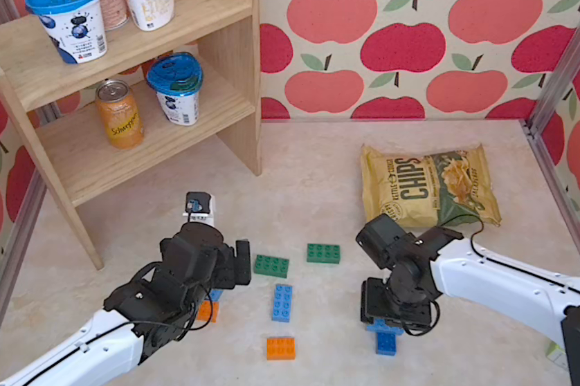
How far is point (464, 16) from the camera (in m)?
1.054
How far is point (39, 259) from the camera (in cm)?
101.0
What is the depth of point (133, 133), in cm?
86.6
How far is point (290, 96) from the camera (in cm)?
122.1
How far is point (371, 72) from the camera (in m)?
1.171
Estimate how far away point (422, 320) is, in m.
0.789
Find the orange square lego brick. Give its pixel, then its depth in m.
(277, 348), 0.871 m
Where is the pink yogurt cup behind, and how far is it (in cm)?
(115, 12), 74.8 cm
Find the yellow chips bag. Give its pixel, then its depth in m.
(423, 190), 1.008 m
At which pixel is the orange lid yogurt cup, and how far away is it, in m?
(151, 9), 0.729 m
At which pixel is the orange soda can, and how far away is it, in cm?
(124, 126), 84.8 cm
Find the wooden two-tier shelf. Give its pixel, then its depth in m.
(219, 3), 0.807 m
